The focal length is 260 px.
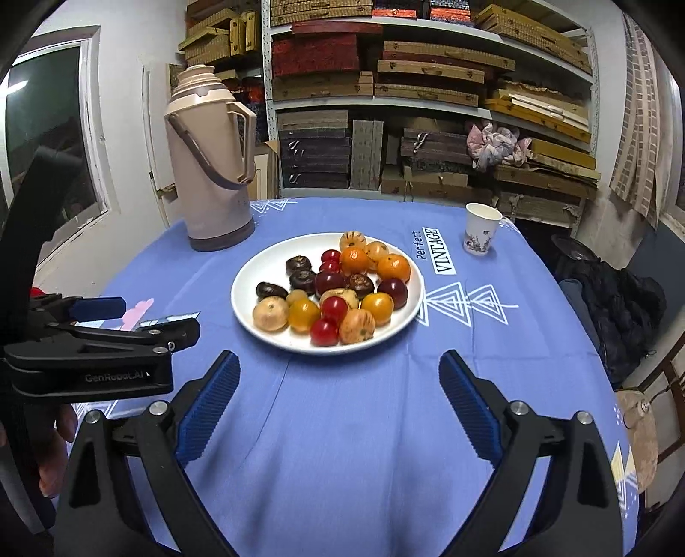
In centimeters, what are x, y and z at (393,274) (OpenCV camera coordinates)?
(7.4, -1.0, 35.0)

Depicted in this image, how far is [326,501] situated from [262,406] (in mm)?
116

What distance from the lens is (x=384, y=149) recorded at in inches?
54.64

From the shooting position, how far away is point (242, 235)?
52.9 centimetres

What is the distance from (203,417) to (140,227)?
1.606 m

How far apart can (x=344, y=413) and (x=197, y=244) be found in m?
0.456

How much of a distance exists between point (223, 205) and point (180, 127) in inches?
7.18

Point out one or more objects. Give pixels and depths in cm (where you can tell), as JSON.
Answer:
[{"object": "chair", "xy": [643, 447]}, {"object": "paper cup", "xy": [480, 230], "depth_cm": 42.2}, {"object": "white plate", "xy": [256, 274], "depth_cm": 39.0}, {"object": "tall beige thermos", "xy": [211, 163], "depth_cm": 40.4}]

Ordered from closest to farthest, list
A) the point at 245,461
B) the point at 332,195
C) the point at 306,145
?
the point at 245,461 < the point at 306,145 < the point at 332,195

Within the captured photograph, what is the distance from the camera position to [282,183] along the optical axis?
1.455 m

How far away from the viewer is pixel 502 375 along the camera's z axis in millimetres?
249

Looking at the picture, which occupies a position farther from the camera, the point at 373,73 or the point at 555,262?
the point at 555,262

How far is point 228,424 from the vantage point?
0.718 feet

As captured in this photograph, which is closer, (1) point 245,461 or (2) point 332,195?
(1) point 245,461

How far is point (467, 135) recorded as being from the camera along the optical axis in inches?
43.26

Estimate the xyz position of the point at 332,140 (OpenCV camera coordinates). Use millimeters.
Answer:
(-33, -756, 1265)

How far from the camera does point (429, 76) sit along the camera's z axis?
0.951 metres

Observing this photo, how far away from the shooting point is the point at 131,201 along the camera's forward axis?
1.081 metres
